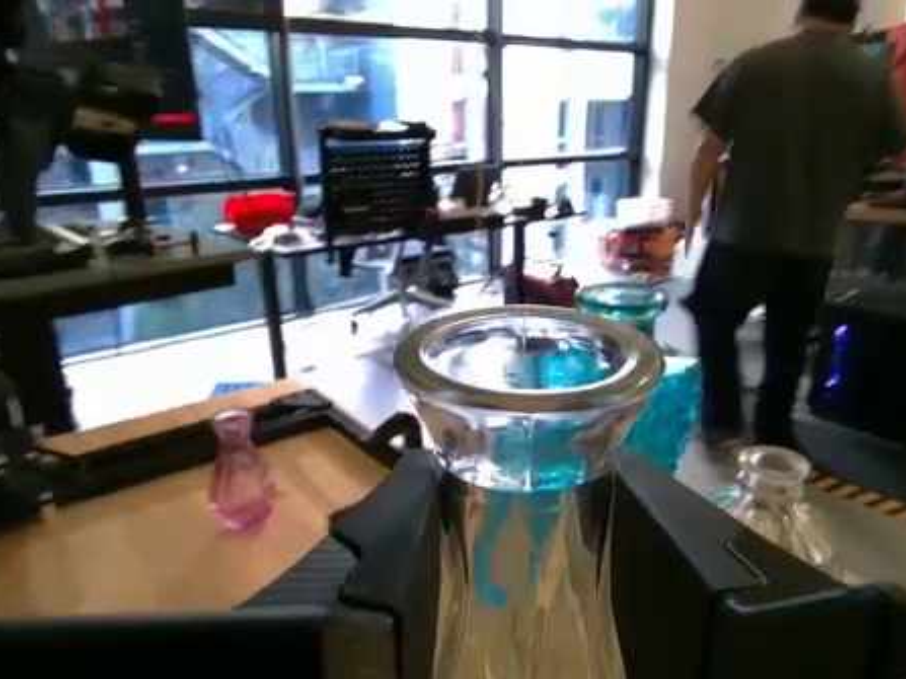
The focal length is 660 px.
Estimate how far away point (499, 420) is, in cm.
7.9
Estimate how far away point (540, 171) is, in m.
4.92
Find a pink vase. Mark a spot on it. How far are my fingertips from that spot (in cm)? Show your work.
Where the fingertips would meet: pixel (518, 476), depth ≈ 10.9 cm
Pink vase: pixel (242, 493), depth ≈ 60.1 cm
Ahead = object depth - fingertip depth = 60.1 - 10.9 = 49.2 cm
Right of the fingertips ≈ -20.5 cm
Down from the fingertips ≈ 10.0 cm
Distance = sqrt(ahead^2 + right^2 + down^2) = sqrt(49.2^2 + (-20.5)^2 + 10.0^2) = 54.2 cm
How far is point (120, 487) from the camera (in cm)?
69.5
